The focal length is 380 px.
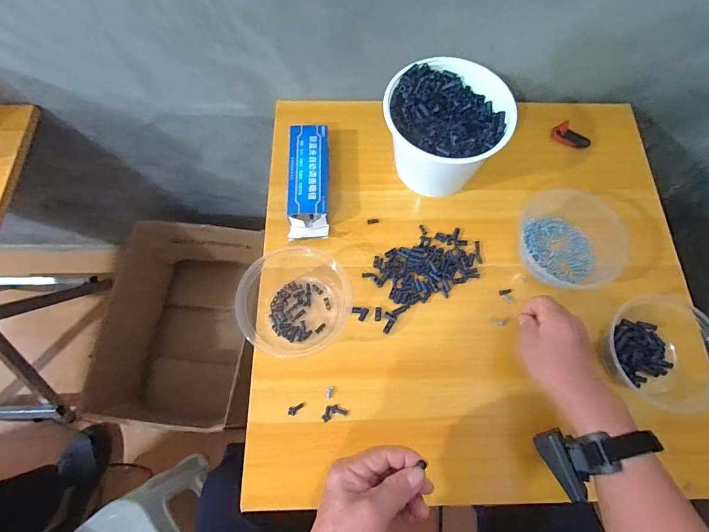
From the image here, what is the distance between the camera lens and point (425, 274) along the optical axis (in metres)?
0.513

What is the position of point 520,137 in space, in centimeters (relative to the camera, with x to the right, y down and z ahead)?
(26.8, -20.5, 60.1)

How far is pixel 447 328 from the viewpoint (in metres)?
0.484

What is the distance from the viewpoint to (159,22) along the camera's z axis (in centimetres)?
53.5

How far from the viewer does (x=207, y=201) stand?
918 millimetres

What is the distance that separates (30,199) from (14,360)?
0.372m

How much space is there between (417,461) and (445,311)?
8.40 inches

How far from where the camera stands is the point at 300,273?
20.75 inches

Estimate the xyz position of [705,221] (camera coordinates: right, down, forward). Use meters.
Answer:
(0.724, -0.091, 0.739)

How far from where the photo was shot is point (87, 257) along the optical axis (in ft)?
3.883

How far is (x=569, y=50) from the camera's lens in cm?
55.4

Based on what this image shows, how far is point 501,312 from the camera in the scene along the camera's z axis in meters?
0.491

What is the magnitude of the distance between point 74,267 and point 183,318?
0.422 metres

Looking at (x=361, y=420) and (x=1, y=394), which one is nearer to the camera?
(x=361, y=420)

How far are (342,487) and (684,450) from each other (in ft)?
1.625

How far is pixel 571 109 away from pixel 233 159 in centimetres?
61.0

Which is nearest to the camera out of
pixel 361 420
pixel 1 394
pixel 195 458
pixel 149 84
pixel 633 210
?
pixel 361 420

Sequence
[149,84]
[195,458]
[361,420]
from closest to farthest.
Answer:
[361,420] < [149,84] < [195,458]

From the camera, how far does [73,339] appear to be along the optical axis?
1096 millimetres

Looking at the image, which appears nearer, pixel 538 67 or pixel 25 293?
pixel 538 67

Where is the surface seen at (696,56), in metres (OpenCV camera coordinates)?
(0.507, -0.308, 0.546)

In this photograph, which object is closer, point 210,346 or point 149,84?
point 149,84

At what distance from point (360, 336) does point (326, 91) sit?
0.412 m
